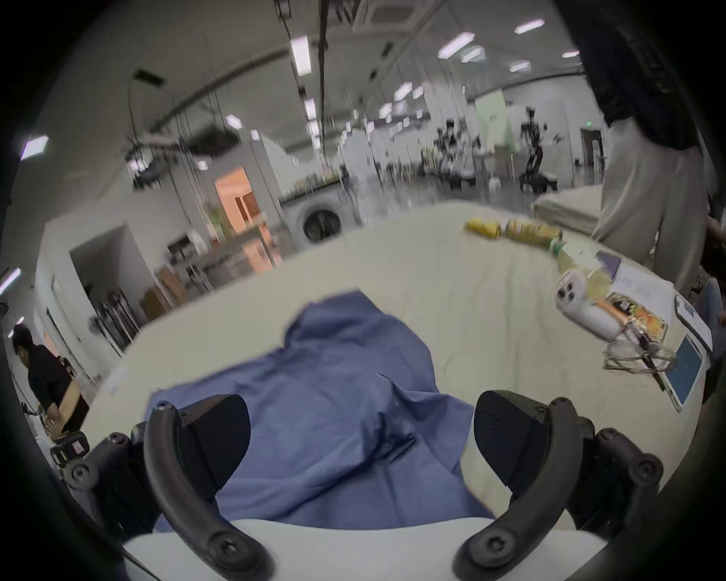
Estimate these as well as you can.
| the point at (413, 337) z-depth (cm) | 32.1 |
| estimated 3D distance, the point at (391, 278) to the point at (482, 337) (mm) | 271 |
